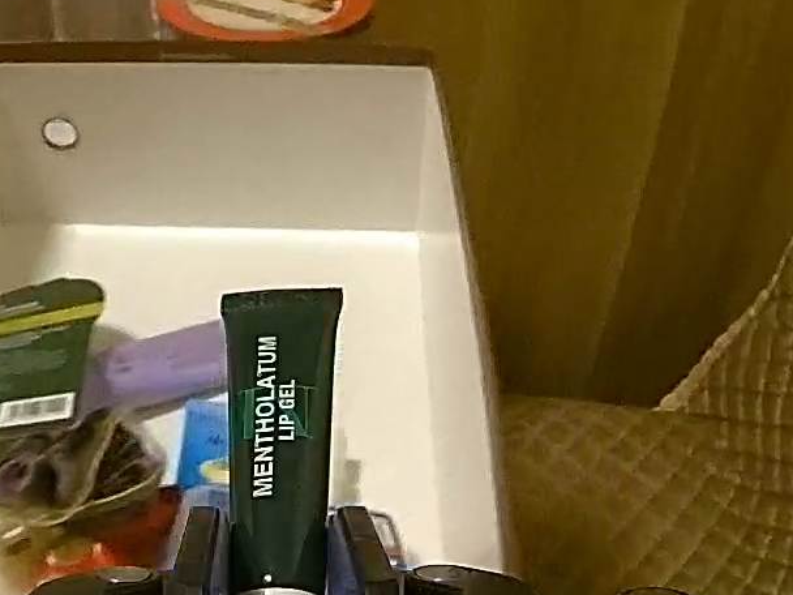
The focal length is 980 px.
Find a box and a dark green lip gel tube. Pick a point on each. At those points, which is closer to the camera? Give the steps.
Box: at (176, 175), depth ≈ 52.5 cm
Dark green lip gel tube: at (278, 333), depth ≈ 16.6 cm
Comparison: 16.6 < 52.5
Answer: dark green lip gel tube
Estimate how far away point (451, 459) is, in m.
0.371
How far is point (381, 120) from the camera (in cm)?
49.7
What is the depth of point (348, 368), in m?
0.464
